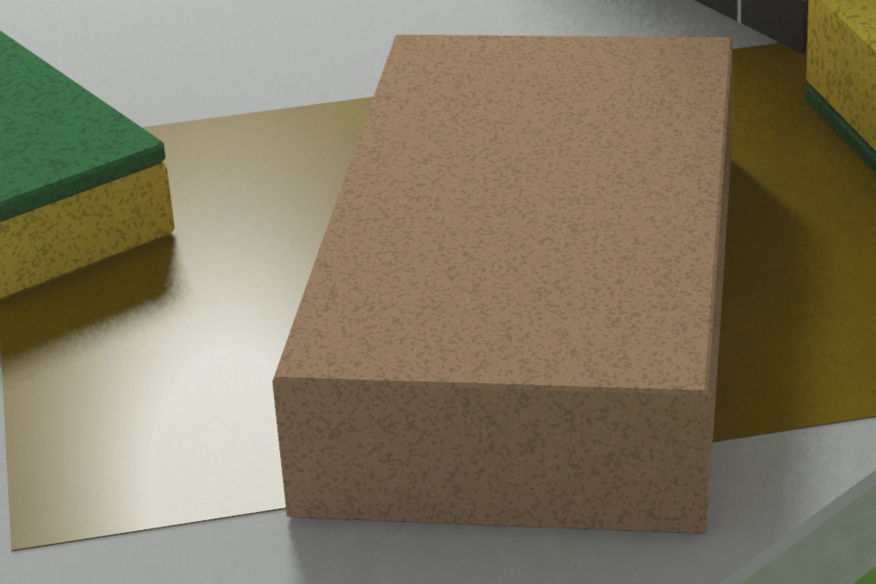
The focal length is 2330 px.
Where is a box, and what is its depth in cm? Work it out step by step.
Position in the image: (519, 290)
Edge pixels: (312, 269), (721, 286)
Apparent size = √((721 − 312)² + (286 − 269)²) = 409 px
Actual size ≈ 10.0 cm
Distance from the camera = focal length × actual size / apparent size = 2330 × 10.0 / 409 = 57.0 cm
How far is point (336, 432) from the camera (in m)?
0.533
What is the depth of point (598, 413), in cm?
52.1
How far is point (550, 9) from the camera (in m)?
0.788
